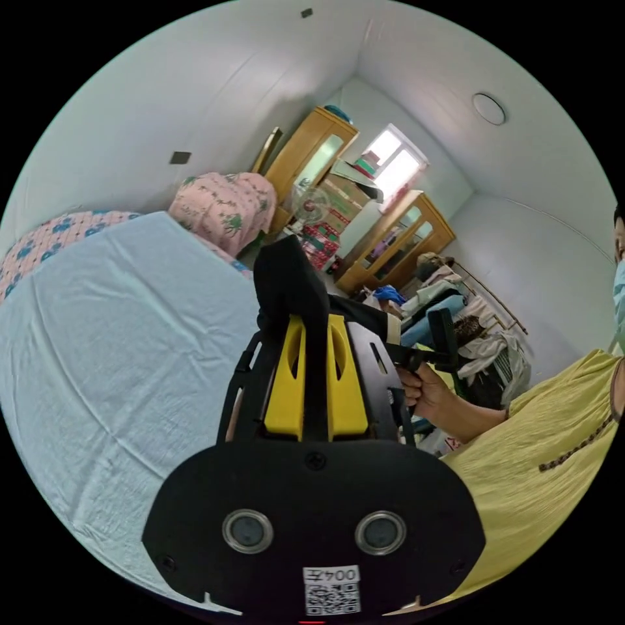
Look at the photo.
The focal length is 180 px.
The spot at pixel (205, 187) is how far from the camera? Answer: 0.92 metres
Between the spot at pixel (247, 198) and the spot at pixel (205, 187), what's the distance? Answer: 0.37 metres
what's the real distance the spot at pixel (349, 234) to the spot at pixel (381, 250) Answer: 0.63 metres
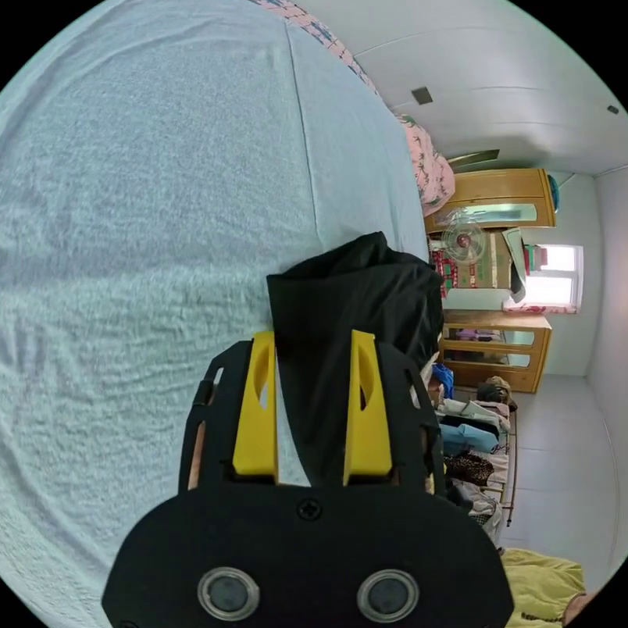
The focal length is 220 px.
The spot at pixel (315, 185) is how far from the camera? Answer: 0.27 metres
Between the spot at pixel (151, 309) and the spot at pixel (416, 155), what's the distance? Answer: 1.51 metres
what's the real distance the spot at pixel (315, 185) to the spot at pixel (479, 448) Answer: 2.22 metres
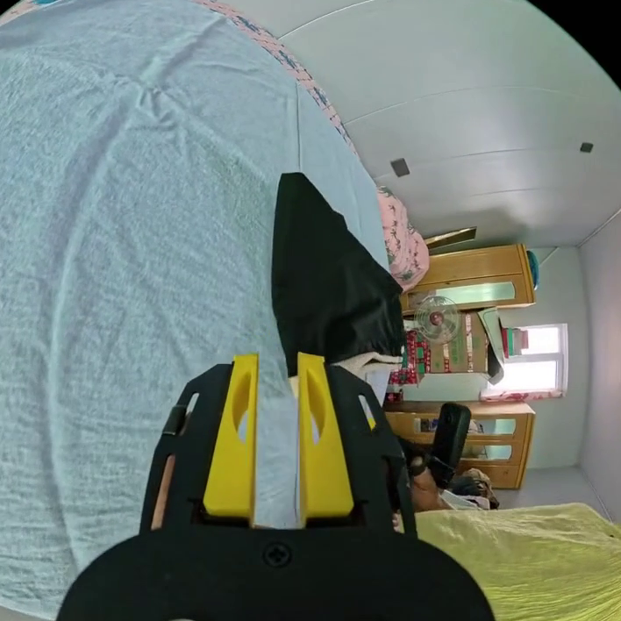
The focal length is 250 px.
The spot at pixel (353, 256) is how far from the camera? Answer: 0.53 metres
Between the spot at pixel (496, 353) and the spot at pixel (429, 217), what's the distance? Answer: 1.54 metres
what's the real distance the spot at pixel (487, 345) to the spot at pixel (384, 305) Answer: 2.48 metres
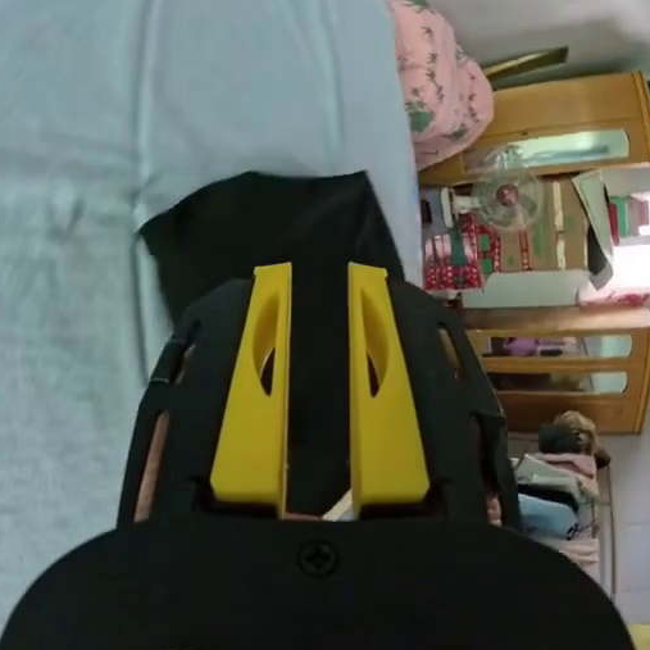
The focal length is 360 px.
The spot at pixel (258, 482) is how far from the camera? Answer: 0.07 metres
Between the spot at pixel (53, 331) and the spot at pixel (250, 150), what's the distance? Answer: 0.26 metres
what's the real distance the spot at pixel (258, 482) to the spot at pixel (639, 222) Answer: 3.64 metres
